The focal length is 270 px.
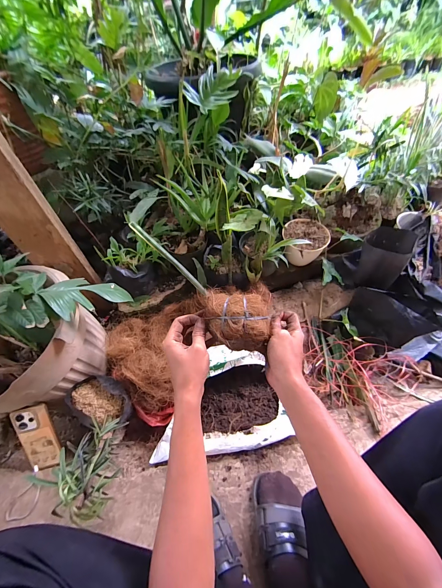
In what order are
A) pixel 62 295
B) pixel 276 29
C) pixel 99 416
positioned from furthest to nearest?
pixel 276 29
pixel 99 416
pixel 62 295

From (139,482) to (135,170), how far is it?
3.539 ft

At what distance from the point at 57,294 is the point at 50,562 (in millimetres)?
435

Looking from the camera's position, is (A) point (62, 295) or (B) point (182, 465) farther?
(A) point (62, 295)

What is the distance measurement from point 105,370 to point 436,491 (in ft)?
2.41

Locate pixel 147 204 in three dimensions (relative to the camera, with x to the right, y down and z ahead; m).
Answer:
(-0.232, -0.276, 0.839)

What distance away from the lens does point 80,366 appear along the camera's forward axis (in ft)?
2.11

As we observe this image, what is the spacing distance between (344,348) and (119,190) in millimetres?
942

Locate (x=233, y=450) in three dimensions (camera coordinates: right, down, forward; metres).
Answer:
(0.027, 0.373, 0.615)

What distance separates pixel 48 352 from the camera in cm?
54.8

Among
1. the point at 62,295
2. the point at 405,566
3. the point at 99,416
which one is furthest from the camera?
the point at 99,416

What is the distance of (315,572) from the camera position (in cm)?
39.8

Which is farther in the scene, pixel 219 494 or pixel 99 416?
pixel 99 416

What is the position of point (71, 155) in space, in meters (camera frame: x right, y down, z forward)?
(-0.492, -0.449, 0.879)

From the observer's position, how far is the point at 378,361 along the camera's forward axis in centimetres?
77.3

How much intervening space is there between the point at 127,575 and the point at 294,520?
1.067ft

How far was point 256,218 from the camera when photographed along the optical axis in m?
0.68

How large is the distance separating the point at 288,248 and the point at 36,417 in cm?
81.4

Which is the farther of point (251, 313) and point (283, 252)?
point (283, 252)

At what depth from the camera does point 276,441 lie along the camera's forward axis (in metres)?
0.64

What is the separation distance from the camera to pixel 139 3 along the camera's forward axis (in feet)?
4.33

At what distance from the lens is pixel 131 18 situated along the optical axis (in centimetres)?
137.0

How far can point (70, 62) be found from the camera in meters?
1.04
